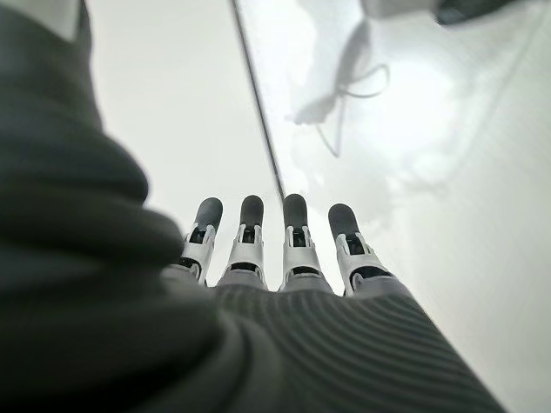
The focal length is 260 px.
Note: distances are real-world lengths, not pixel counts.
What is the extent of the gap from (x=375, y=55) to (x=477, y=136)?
22.3cm

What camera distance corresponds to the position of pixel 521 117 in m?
0.445

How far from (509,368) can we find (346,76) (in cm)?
73.8

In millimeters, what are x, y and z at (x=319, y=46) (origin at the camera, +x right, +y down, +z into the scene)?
(79, -296, 489)

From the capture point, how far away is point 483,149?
0.478m

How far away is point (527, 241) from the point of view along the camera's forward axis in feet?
1.677

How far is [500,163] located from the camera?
478mm

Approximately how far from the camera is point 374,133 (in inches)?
20.30

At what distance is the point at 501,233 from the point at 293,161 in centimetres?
41.4

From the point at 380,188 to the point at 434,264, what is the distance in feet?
0.659

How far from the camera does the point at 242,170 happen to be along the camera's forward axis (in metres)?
0.410

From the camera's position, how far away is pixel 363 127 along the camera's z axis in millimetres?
517

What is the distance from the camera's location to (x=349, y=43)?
477 millimetres

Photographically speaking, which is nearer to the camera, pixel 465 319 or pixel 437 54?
pixel 437 54

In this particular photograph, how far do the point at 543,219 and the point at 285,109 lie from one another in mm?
507

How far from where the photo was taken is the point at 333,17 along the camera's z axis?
0.469 meters

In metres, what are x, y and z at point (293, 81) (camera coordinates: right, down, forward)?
(0.035, -0.248, 0.519)

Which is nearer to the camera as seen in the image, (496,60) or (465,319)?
(496,60)

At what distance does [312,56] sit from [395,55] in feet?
0.462

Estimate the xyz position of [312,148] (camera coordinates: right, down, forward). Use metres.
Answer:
(0.076, -0.123, 0.555)
